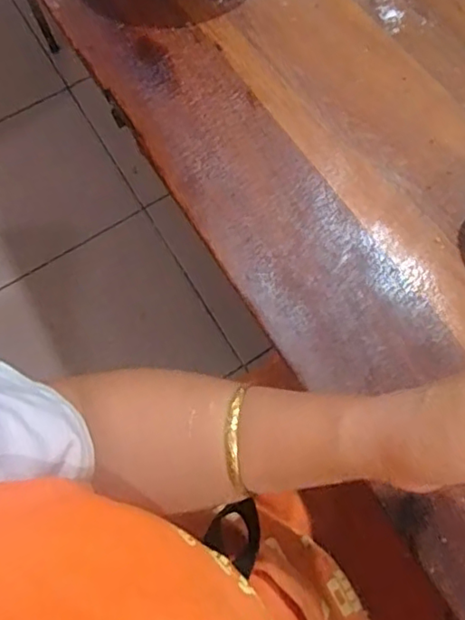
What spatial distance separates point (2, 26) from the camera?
4.718 feet

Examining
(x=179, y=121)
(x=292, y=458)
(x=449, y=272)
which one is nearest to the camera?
(x=292, y=458)

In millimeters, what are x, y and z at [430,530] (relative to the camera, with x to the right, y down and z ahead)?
(136, 144, 414)

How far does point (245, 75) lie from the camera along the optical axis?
538mm

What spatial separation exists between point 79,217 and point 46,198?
10.1 centimetres

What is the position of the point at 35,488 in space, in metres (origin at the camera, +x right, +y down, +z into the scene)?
(-0.079, 0.068, 0.253)

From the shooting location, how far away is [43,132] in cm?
135.1

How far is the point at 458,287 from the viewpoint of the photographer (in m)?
0.46

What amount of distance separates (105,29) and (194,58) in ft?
0.38

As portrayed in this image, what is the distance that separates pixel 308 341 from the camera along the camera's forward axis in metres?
0.46

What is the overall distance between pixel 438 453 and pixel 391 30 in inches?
17.40

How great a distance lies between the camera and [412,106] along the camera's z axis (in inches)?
20.05

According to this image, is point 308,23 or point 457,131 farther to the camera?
point 308,23

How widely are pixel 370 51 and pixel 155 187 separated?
789 mm

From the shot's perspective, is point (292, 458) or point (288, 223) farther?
point (288, 223)

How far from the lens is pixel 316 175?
1.641 feet

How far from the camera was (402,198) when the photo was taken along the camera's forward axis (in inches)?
19.15

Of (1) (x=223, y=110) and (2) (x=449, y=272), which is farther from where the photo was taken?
(1) (x=223, y=110)

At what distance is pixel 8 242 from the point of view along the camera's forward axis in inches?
49.13

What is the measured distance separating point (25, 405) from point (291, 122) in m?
0.35

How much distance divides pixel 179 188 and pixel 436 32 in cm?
31.3

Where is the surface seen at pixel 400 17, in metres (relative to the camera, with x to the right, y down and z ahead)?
(0.178, -0.310, 0.541)

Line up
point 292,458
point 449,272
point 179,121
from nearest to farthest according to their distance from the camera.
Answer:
point 292,458
point 449,272
point 179,121
